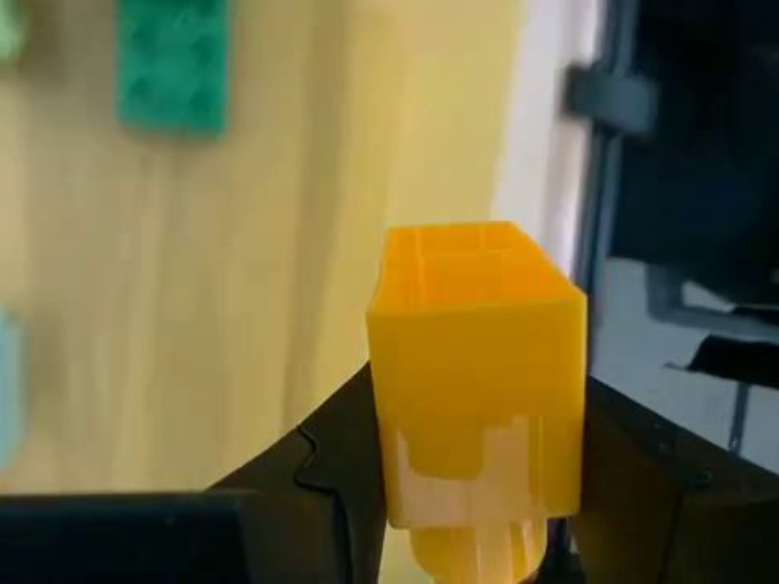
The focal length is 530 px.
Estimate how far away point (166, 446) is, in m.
0.192
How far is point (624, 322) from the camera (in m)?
1.247
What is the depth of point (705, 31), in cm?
57.4
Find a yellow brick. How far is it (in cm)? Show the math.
Position in the image: (471, 373)
Opposite edges: (375, 402), (583, 402)
Size in pixels = 583 - 375 = 208 px
True size ≈ 3.1 cm
Depth = focal length · true size / size in pixels = 530 · 3.1 / 208 = 7.9 cm
